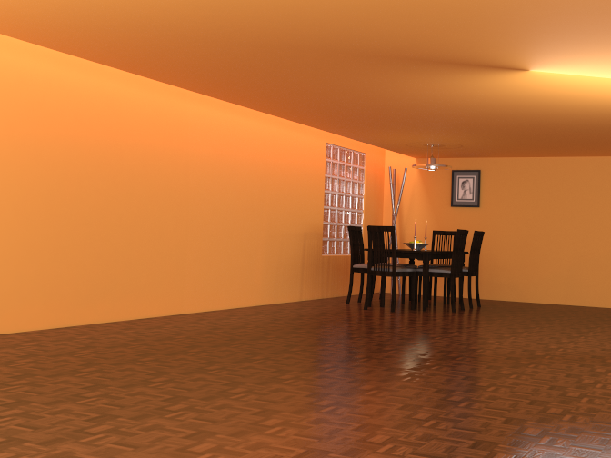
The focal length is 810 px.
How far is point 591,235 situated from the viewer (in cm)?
908

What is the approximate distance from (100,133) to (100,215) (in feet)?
1.92

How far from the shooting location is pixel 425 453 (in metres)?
2.56

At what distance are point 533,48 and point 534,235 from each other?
5496 millimetres

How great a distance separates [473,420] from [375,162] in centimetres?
716

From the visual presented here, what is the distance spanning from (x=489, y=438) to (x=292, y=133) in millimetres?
5702

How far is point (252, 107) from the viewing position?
261 inches

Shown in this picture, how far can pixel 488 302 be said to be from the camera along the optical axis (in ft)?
30.3

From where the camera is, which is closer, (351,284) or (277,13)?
(277,13)

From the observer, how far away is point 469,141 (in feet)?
26.9

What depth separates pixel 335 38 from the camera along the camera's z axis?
4.19 metres

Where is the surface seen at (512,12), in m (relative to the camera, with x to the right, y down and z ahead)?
(0.93, -0.98, 3.55)

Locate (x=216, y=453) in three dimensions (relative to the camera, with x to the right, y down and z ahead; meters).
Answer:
(-0.27, 0.68, 2.51)

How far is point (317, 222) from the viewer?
8.73 metres

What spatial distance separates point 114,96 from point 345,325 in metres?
2.42

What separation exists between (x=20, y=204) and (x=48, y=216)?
0.81 ft

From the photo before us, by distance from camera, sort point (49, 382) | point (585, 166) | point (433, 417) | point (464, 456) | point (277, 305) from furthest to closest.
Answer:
point (585, 166)
point (277, 305)
point (49, 382)
point (433, 417)
point (464, 456)

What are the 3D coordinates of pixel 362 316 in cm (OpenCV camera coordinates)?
(49, 76, 698)

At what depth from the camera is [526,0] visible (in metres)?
3.37

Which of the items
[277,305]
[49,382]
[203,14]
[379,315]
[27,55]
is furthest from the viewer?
[277,305]

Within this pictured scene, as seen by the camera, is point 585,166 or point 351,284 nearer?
point 351,284

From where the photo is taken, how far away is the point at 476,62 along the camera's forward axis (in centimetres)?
458

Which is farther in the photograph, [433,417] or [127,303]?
[127,303]
